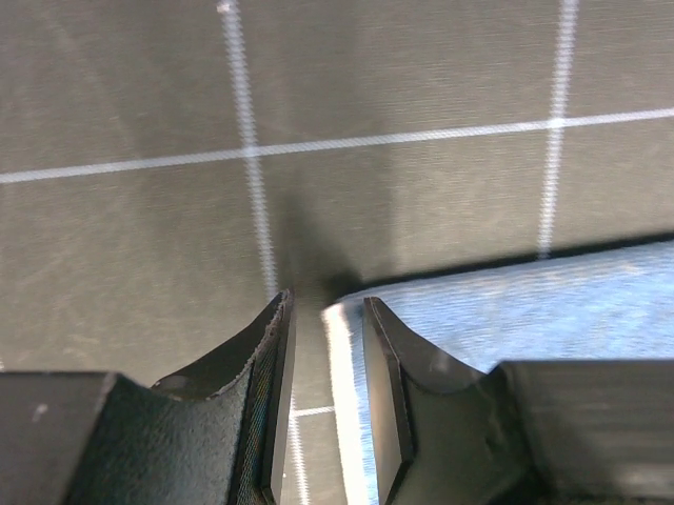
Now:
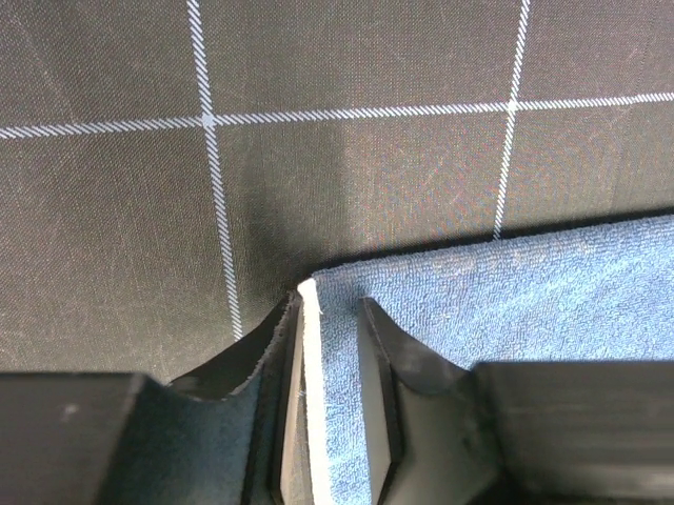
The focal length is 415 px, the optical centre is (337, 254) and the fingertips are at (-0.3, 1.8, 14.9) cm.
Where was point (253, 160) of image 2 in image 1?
[292, 186]
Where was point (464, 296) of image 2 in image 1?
[496, 318]
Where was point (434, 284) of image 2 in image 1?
[462, 307]
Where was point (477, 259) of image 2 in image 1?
[508, 282]
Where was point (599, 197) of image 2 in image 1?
[662, 214]
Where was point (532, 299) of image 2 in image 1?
[573, 323]
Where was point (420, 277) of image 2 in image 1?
[447, 300]
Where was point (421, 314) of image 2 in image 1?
[451, 336]
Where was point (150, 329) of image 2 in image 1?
[202, 340]
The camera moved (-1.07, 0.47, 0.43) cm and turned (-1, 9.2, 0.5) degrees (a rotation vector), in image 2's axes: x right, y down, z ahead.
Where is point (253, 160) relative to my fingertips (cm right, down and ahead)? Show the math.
Same point in image 1: (292, 186)
Lens distortion: small
Corrected for the turn = (292, 186) rotated by (1, -9.2, -0.5) degrees = (222, 177)
Disparity in x = 222 − 253 = -31 px
Pixels from centre = 222 − 337 = -115 px
Depth = (focal length × move right − pixels from centre × move ahead) ÷ disparity = (415 × (-1.07) − (-115) × 0.43) ÷ (-31) = (-444.05 − (-49.45)) ÷ (-31) = -394.6 ÷ (-31) = 12.7 cm
Right of the camera = (x − centre x) × depth ÷ focal length = (253 − 337) × 12.7 ÷ 415 = -2.6 cm
Down from the camera = (y − centre y) × depth ÷ focal length = (160 − 254) × 12.7 ÷ 415 = -2.9 cm
From the fingertips = (right, down, depth) − fingertips = (-2.6, -2.9, 12.7) − (-0.3, 1.8, 14.9) = (-2.3, -4.7, -2.2) cm
Between the fingers? no
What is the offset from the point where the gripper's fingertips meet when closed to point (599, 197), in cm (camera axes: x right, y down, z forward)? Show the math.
Same point in image 1: (662, 214)
Lens distortion: small
Corrected for the turn = (662, 214) rotated by (1, -9.2, -0.5) degrees = (566, 209)
Disparity in x = 566 − 599 = -33 px
Pixels from centre = 566 − 337 = 229 px
Depth = (focal length × move right − pixels from centre × move ahead) ÷ disparity = (415 × (-1.07) − 229 × 0.43) ÷ (-33) = (-444.05 − 98.47) ÷ (-33) = -542.52 ÷ (-33) = 16.4 cm
Right of the camera ≈ 10.5 cm
Down from the camera ≈ -2.3 cm
From the fingertips = (right, down, depth) − fingertips = (10.5, -2.3, 16.4) − (-0.3, 1.8, 14.9) = (10.8, -4.1, 1.5) cm
Between the fingers? no
